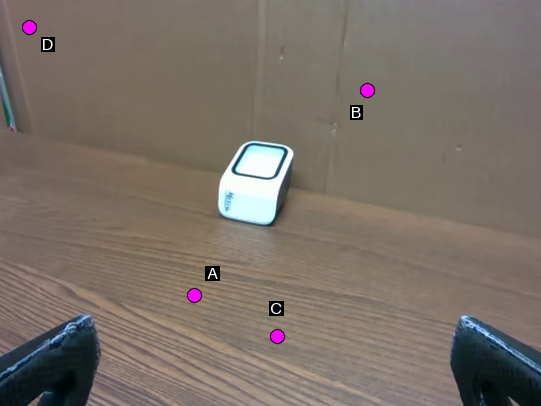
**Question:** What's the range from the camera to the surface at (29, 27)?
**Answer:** About 811 mm.

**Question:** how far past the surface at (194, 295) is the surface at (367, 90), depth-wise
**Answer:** About 182 mm.

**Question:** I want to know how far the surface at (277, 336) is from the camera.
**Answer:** About 345 mm.

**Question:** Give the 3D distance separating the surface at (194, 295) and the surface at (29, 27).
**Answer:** About 793 mm.

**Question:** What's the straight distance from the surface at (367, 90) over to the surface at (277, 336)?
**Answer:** About 406 mm.

